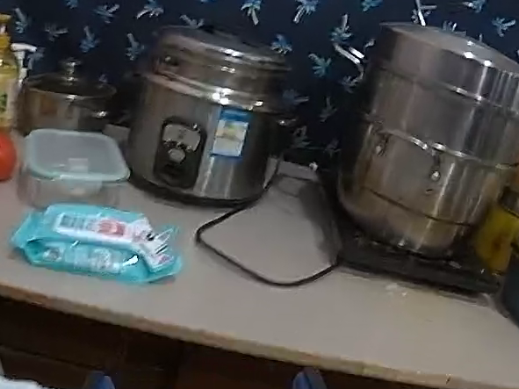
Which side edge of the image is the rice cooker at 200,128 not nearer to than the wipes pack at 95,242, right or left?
left
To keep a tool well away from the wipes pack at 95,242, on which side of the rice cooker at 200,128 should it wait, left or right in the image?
right
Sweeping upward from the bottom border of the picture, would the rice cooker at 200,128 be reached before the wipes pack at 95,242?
no
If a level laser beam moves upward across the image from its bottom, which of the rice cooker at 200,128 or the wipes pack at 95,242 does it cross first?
the wipes pack
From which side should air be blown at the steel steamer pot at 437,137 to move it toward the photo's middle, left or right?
right
